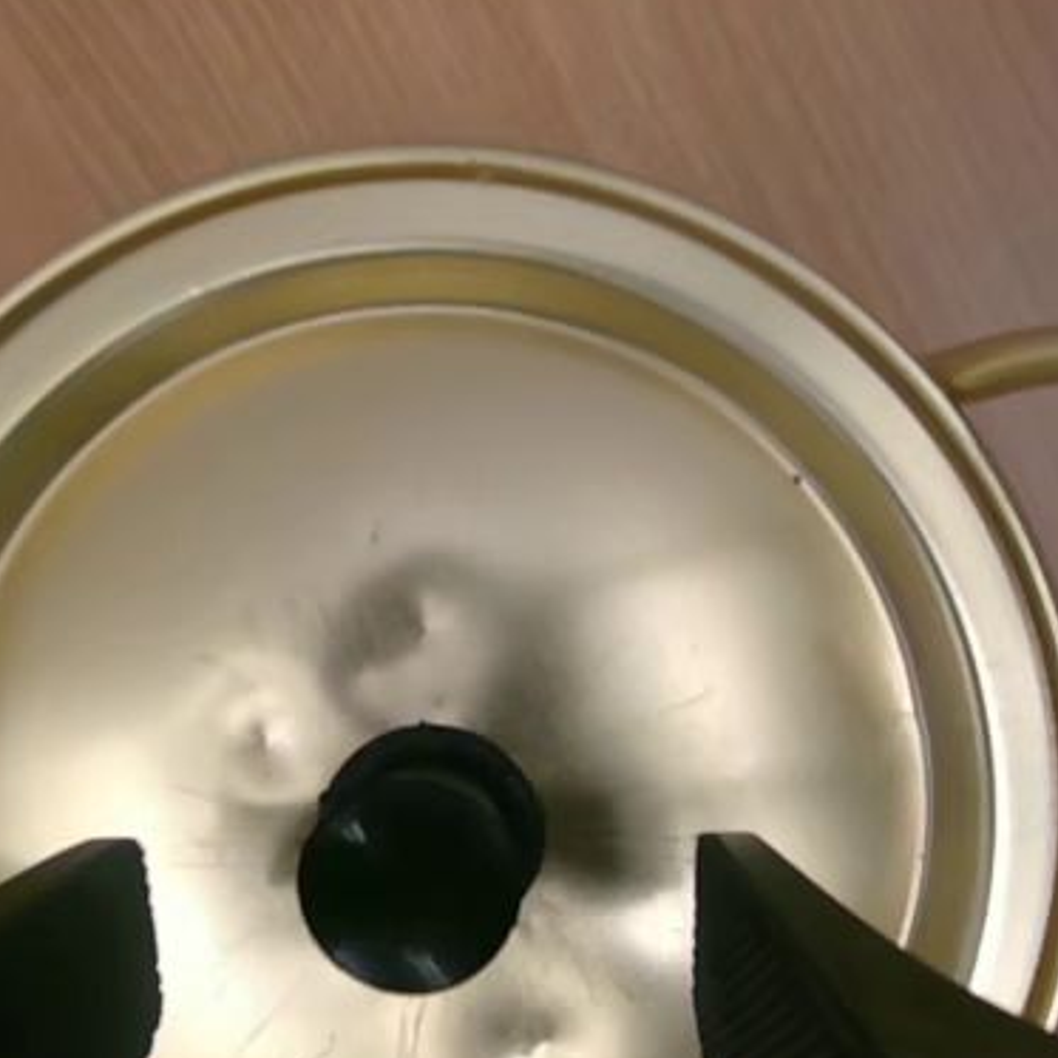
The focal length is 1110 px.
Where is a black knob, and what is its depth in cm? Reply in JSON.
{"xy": [426, 855], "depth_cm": 11.8}
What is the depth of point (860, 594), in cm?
14.5
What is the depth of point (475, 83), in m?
0.206
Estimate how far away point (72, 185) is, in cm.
20.8
